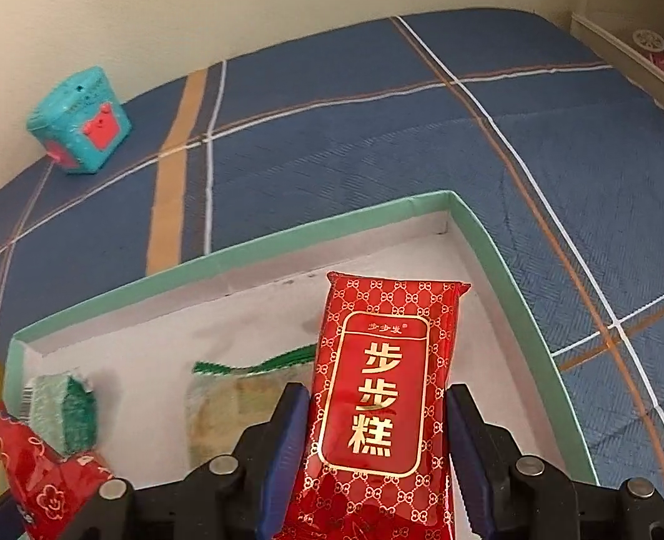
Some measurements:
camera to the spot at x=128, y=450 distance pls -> ~16.2 centimetres
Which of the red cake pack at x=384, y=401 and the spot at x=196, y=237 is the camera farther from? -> the spot at x=196, y=237
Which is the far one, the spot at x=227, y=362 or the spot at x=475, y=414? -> the spot at x=227, y=362
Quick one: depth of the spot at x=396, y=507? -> ~9.7 centimetres
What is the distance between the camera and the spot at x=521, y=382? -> ~14.0 centimetres
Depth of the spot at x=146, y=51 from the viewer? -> ~34.1 centimetres
